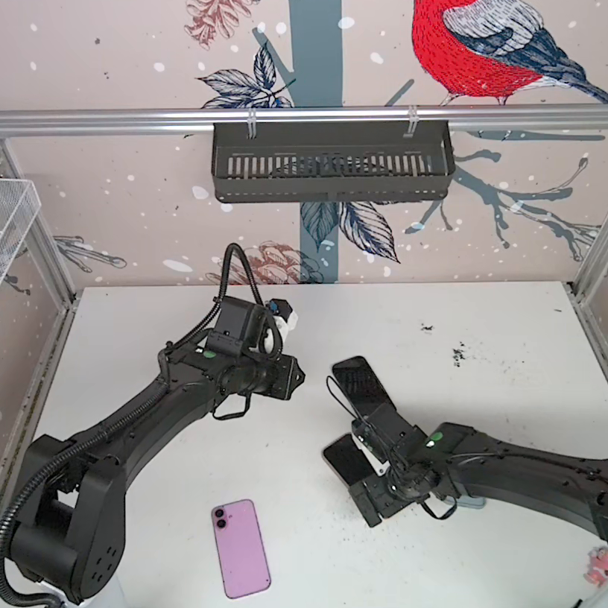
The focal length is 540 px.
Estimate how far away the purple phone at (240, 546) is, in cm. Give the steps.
Physical size ≈ 15.2 cm
Edges: (230, 498), (249, 595)
Size in pixels = √((249 - 230)² + (595 - 498)²) = 99 px
Distance from the camera = focal length × physical size / size in pixels = 540 × 15.2 / 99 = 82.9 cm
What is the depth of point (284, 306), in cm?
82.1
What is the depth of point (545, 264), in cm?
122.3
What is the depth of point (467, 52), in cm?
89.3
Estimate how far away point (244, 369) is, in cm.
69.6
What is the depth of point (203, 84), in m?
0.926
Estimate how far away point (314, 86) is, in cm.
94.2
